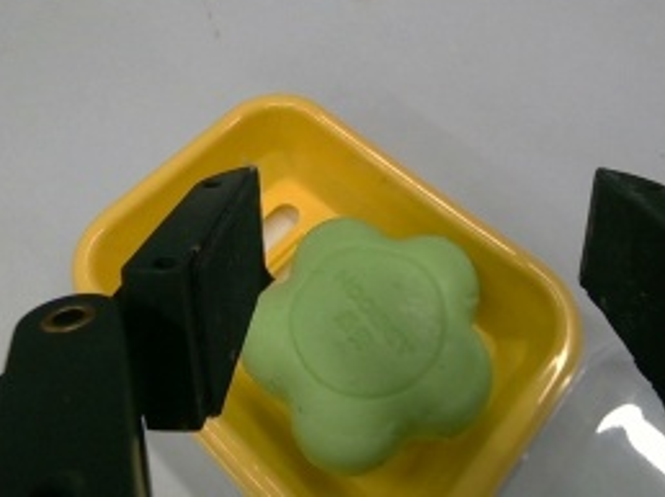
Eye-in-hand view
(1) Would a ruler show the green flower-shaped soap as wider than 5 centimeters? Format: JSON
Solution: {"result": true}
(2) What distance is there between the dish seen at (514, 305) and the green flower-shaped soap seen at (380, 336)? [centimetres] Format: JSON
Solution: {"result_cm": 4.6}
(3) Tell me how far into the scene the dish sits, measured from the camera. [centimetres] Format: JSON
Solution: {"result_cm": 16.0}
